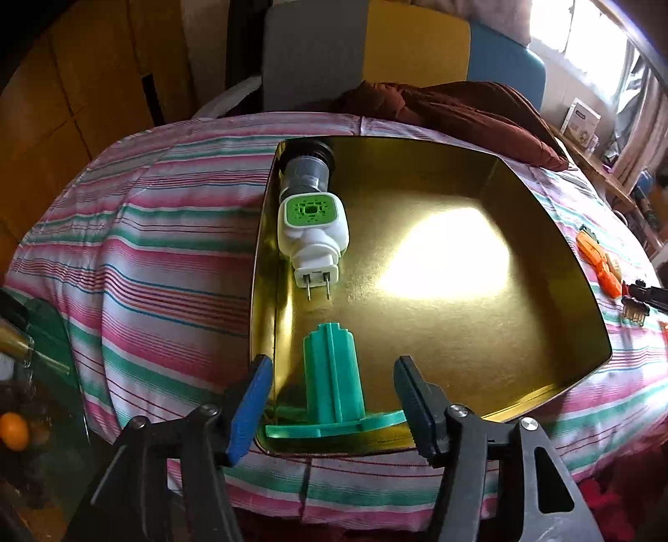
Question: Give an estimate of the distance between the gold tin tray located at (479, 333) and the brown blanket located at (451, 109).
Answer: roughly 427 mm

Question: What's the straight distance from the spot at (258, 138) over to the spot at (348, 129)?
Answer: roughly 143 mm

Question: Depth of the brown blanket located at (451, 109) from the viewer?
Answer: roughly 352 mm

